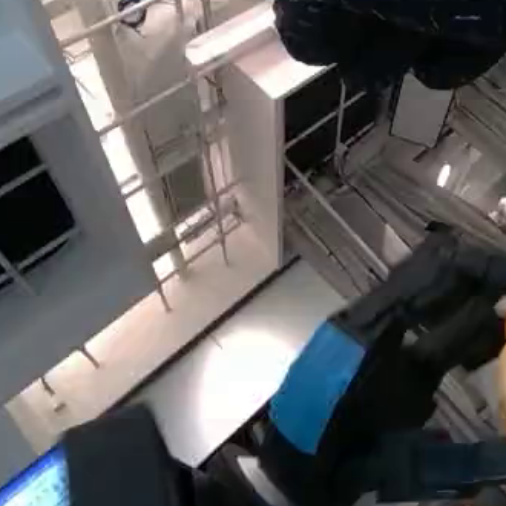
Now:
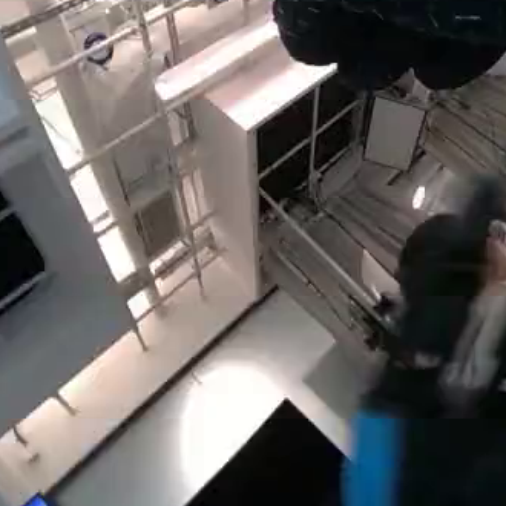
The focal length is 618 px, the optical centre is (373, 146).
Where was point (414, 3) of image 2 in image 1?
on the gripper
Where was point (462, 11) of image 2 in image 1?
on the gripper
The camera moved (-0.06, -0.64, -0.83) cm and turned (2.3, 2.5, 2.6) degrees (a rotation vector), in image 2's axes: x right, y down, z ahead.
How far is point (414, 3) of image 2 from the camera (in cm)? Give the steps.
In image 1: it moves with the camera, so can't triangulate
Estimated depth ≈ 6.9 cm
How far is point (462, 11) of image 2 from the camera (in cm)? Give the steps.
In image 1: it moves with the camera, so can't triangulate
Estimated depth ≈ 6.7 cm
